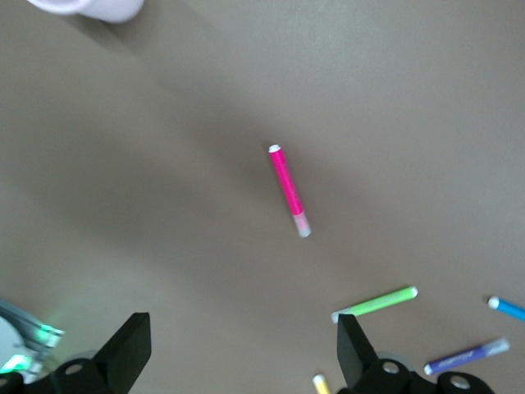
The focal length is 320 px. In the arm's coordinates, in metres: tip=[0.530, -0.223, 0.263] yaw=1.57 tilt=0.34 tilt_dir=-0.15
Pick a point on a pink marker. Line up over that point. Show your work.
Pink marker: pixel (276, 152)
Going straight down, the gripper lands at: (267, 161)
Gap right in the picture: about 0.011 m
Gap up in the picture: about 0.015 m
Picture right, in the arm's axes = (cos(yaw), sin(yaw)) = (cos(1.57), sin(1.57)) = (0.001, 1.000)
Picture up, in the arm's axes = (-sin(yaw), cos(yaw)) = (-1.000, 0.001)
Move = gap right * picture right + gap up * picture up = 0.011 * (0.001, 1.000) + 0.015 * (-1.000, 0.001) = (-0.015, 0.011) m
Target = tip + move = (0.530, -0.223) + (-0.015, 0.011) = (0.515, -0.212) m
Length of the move = sqrt((-0.015)^2 + 0.011^2) = 0.019 m
Already lined up (within 0.02 m)? 0.019 < 0.02, so yes
